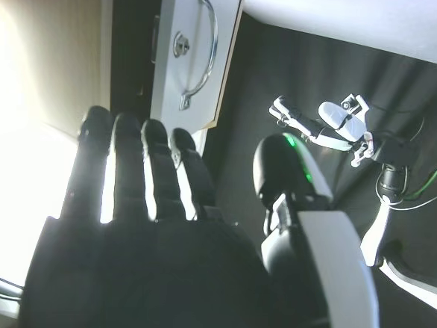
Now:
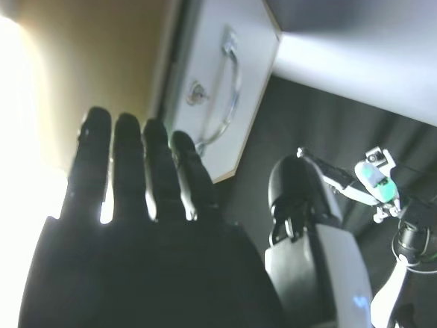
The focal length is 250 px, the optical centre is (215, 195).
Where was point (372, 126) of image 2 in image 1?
[365, 68]
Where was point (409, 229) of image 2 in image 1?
[387, 169]
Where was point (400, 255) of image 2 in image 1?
[383, 196]
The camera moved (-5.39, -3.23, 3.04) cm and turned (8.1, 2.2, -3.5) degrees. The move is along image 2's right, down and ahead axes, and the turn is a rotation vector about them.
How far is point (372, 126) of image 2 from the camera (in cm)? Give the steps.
In image 1: (365, 68)
Lens distortion: small
Corrected for the turn = (365, 68) rotated by (-8.1, -2.2, 3.5) degrees = (350, 120)
Parallax in x = 350 − 372 = -22 px
Pixels from centre = 350 − 215 = 135 px
Depth = (focal length × move right − pixels from centre × move ahead) / parallax = (250 × (-5.39) − 135 × 3.04) / (-22) = (-1347.5 − 410.4) / (-22) = -1757.9 / (-22) = 79.9 cm
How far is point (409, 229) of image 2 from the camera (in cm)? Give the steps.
In image 1: (387, 169)
Lens distortion: too large to triangulate
Estimated depth ≈ 51.9 cm
